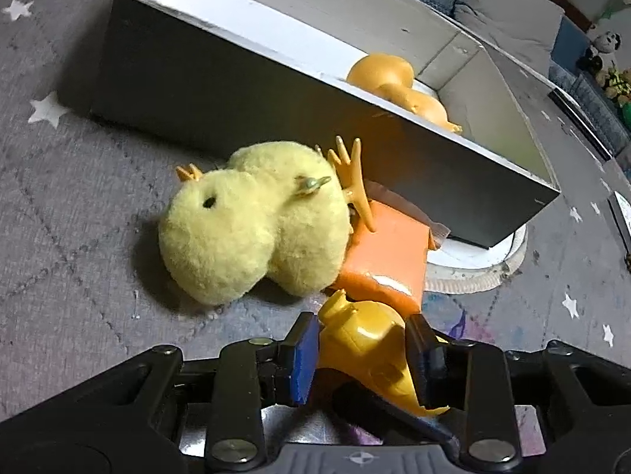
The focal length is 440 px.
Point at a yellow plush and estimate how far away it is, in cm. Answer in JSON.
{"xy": [272, 215], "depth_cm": 15.8}
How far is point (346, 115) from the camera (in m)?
0.200
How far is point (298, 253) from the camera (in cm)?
17.0
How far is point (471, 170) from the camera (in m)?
0.242
